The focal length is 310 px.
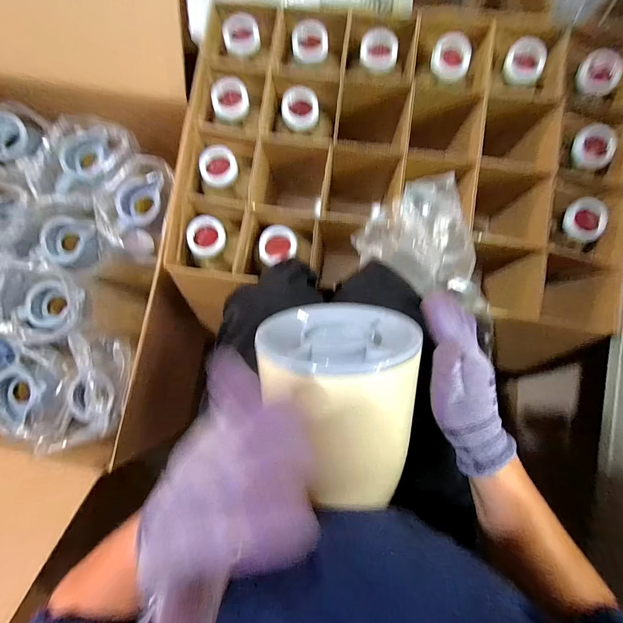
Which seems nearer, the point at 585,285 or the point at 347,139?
the point at 585,285

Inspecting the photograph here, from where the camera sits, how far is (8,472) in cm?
107.4

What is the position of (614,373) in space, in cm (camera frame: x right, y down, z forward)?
(45.4, 9.1, 45.3)

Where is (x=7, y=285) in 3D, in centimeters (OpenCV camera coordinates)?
(-57.1, -4.9, 60.8)

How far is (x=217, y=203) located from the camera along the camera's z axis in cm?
54.1

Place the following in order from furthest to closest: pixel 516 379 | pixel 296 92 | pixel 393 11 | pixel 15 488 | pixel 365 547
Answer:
pixel 15 488 > pixel 516 379 > pixel 393 11 > pixel 296 92 > pixel 365 547

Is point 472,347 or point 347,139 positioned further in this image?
point 347,139

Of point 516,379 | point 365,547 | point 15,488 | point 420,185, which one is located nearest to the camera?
point 365,547

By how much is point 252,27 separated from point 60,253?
548 mm

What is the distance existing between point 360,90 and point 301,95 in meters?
0.136

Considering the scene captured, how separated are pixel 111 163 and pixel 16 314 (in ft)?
1.098

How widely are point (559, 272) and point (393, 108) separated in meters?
0.423

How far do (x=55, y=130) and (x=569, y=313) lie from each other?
99.3 centimetres

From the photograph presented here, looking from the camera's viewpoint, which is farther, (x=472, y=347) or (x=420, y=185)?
(x=420, y=185)

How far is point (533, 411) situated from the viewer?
32.38 inches

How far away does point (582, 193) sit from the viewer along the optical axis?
0.469 m

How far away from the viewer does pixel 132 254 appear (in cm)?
63.6

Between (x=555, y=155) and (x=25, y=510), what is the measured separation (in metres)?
1.829

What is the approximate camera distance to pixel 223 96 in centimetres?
51.0

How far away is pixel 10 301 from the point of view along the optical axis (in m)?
0.609

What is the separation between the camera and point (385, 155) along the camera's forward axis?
60.0 cm

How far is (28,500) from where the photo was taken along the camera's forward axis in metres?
1.166

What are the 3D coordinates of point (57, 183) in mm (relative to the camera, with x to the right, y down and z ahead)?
(-497, -254, 630)
